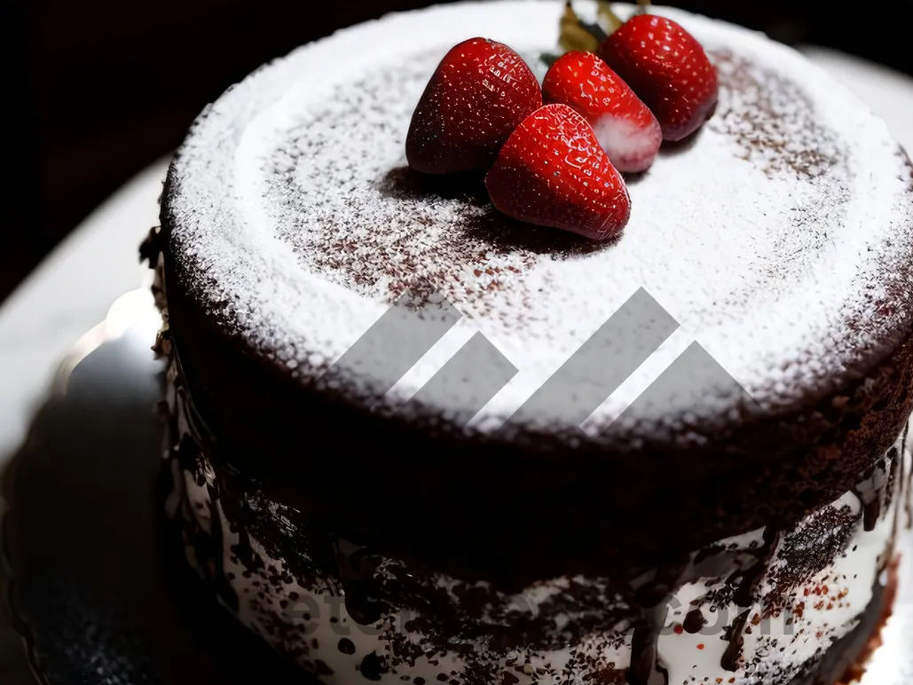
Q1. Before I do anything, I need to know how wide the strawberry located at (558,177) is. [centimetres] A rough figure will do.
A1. 3 centimetres

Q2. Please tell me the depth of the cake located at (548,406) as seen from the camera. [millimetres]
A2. 496 millimetres

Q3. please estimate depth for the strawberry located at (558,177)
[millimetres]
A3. 527 millimetres

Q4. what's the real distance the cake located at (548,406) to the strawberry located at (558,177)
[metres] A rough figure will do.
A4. 0.06 metres

